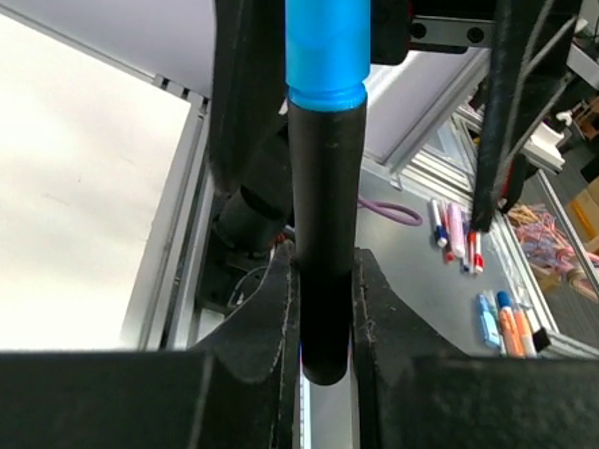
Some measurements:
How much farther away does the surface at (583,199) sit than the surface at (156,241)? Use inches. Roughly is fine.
123
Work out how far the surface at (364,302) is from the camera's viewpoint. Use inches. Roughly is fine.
4
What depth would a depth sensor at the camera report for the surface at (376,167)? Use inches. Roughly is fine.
34
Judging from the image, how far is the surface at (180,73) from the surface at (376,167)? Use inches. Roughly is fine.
13
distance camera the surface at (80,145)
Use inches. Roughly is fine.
22
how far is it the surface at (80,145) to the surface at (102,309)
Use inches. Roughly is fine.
8
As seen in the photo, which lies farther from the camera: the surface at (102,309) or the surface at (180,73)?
surface at (180,73)
